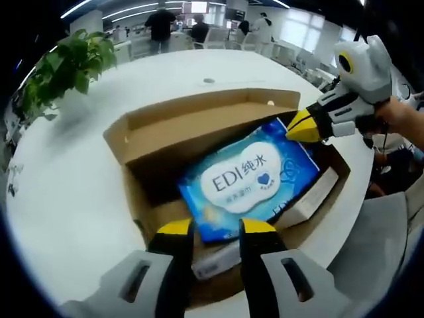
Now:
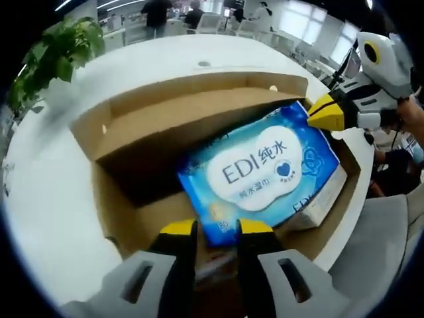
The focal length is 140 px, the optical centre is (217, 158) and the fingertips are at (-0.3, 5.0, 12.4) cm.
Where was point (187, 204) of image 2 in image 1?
[185, 208]
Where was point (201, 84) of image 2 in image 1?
[205, 102]
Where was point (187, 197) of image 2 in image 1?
[185, 202]
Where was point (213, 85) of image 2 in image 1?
[216, 102]
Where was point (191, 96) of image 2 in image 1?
[198, 112]
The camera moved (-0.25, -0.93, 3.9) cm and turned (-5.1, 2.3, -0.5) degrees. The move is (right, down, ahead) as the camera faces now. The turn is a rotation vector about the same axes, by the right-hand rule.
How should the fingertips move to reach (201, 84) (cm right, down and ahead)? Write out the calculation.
Match in image 1: (205, 102)
Lens distortion: small
Without the rotation = (205, 102) rotated by (5.1, -2.3, 0.5) degrees = (199, 87)
Disparity in y = 87 - 84 = 3 px, too small to triangulate
Depth by eye ≈ 24.4 cm
Right of the camera ≈ -3.1 cm
Down from the camera ≈ -14.2 cm
Offset = (right, down, depth) - fingertips = (-3.1, -14.2, 24.4) - (-0.3, 5.0, 12.4) = (-2.8, -19.2, 12.0) cm
Is that point where the fingertips would close? no
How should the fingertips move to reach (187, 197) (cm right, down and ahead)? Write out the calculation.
Match in image 1: (185, 202)
Lens distortion: small
Without the rotation = (185, 202) rotated by (5.1, -2.3, 0.5) degrees = (180, 189)
Disparity in y = 189 - 197 = -8 px, too small to triangulate
Depth by eye ≈ 16.4 cm
Right of the camera ≈ -3.7 cm
Down from the camera ≈ 4.8 cm
Offset = (right, down, depth) - fingertips = (-3.7, 4.8, 16.4) - (-0.3, 5.0, 12.4) = (-3.4, -0.2, 4.0) cm
Is that point where the fingertips would close? no
